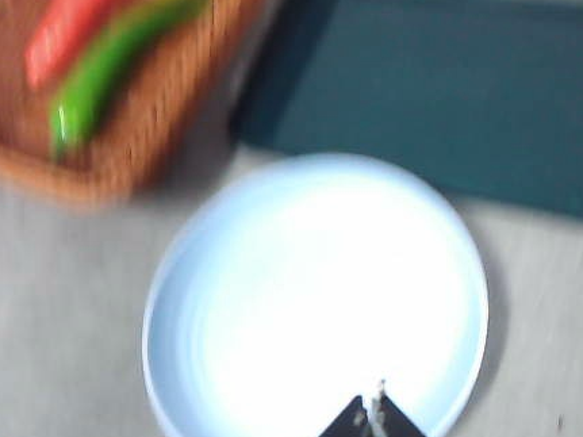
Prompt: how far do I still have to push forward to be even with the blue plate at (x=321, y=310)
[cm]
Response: 21.9 cm.

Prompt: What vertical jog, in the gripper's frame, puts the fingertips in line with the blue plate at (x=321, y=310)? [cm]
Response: Down: 6.9 cm.

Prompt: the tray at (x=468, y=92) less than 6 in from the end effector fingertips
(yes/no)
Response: No.

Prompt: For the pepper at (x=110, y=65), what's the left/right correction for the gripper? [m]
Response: Left: 0.174 m.

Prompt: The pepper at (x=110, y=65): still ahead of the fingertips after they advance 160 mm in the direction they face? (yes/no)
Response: Yes.

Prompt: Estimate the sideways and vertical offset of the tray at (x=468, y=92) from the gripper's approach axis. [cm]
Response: Right: 6.3 cm / up: 5.1 cm.

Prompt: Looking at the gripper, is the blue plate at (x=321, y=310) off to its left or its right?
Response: Left.

